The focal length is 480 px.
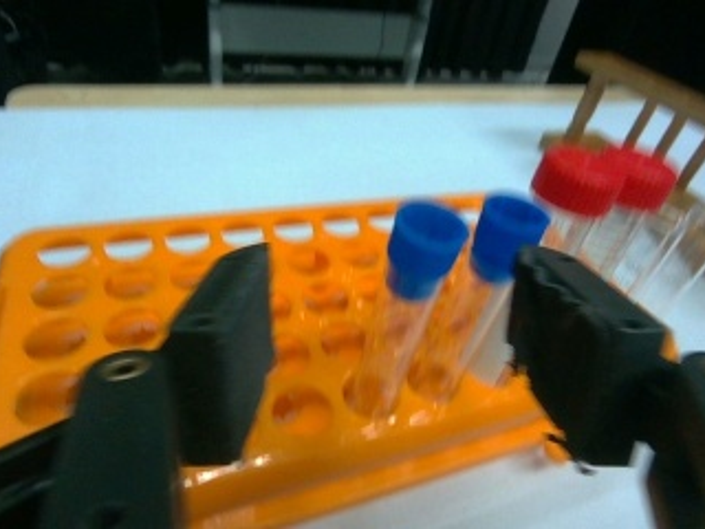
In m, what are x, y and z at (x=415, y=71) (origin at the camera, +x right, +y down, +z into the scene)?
(0.246, -0.757, 1.879)

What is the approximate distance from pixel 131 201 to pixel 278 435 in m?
0.211

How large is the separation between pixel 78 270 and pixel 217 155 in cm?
19.1

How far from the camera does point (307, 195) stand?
32.5 centimetres

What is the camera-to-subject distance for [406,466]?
16.0 cm

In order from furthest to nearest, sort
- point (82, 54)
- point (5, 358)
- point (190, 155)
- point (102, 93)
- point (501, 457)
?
1. point (82, 54)
2. point (102, 93)
3. point (190, 155)
4. point (501, 457)
5. point (5, 358)

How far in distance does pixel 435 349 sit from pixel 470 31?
8.569 ft

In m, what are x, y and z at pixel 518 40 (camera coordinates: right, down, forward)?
(0.890, -1.197, 2.558)

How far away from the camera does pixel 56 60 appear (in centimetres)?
171.8

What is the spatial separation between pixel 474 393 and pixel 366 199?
0.197 meters

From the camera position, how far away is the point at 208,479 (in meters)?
0.123

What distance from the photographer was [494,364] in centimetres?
15.6

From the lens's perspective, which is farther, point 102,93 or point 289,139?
point 102,93

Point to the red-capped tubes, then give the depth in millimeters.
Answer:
[576,184], 115 millimeters

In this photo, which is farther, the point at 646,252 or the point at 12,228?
the point at 12,228

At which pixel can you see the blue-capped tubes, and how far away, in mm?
(426, 236), 108 mm

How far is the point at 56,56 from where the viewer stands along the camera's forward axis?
1704 mm

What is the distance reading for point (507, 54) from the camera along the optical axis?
2.583m

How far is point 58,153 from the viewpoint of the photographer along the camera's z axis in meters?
0.317
